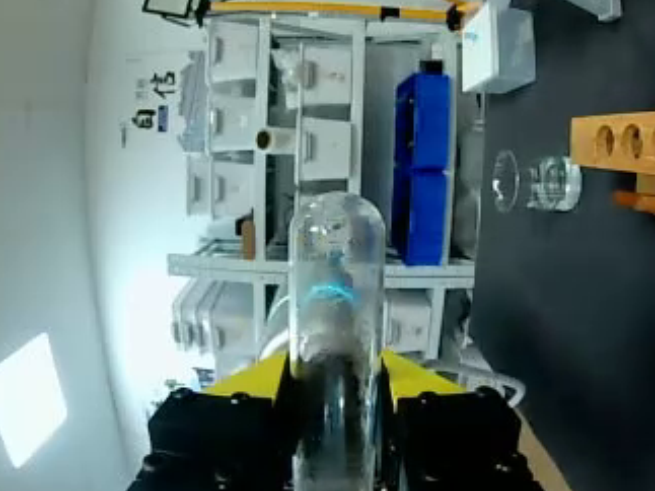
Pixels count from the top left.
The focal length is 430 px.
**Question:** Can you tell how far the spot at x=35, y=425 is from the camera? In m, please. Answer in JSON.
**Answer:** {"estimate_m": 1.831}

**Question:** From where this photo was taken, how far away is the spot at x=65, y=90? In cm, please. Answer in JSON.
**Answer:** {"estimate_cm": 208.9}

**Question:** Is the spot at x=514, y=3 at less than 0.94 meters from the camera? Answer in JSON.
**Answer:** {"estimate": true}

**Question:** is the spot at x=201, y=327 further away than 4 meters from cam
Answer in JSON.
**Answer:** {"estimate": false}

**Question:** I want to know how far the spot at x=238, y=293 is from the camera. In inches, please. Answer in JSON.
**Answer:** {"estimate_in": 86.3}

